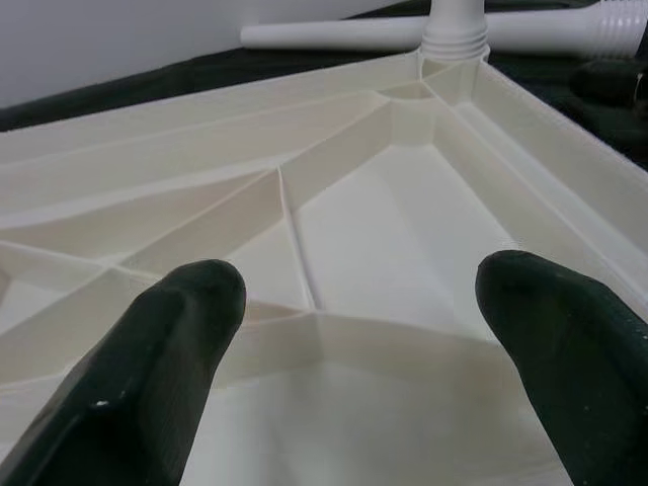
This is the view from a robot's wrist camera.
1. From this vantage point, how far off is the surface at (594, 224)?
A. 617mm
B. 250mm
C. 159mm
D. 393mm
C.
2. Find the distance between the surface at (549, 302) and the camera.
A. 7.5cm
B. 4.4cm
A.
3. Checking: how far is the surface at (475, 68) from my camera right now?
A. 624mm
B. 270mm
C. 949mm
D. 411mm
B.
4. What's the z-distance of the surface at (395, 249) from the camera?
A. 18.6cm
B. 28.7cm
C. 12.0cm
A.
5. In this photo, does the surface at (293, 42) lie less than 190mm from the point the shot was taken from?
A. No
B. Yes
A.
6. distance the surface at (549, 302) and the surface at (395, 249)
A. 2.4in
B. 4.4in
B.
